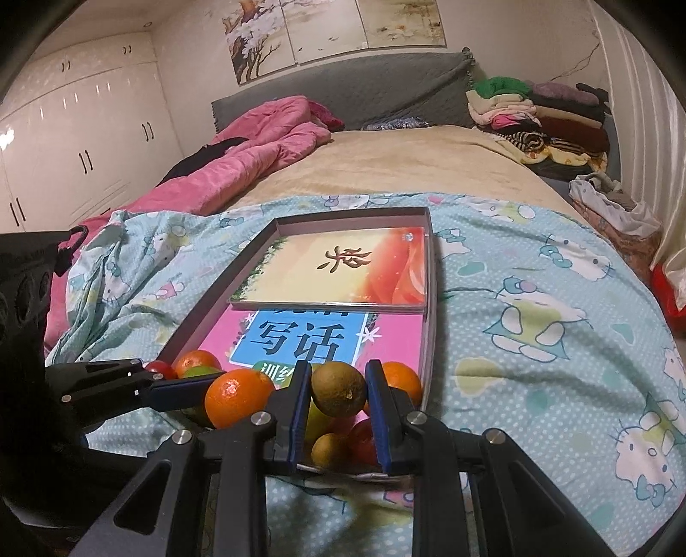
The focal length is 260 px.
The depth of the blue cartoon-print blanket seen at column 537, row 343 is 6.1 inches.
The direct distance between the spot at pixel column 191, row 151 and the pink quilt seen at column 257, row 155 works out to 85.4 inches.
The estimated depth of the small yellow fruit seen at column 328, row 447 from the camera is 5.0 inches.
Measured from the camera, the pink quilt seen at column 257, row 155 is 30.3 inches away.
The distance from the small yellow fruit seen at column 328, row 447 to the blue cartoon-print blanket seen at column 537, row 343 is 6.5 inches.
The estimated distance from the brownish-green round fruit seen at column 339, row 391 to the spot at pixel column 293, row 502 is 3.7 inches.
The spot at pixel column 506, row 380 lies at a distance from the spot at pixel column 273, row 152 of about 39.5 inches.
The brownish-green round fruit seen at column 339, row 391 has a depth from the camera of 4.1 inches.
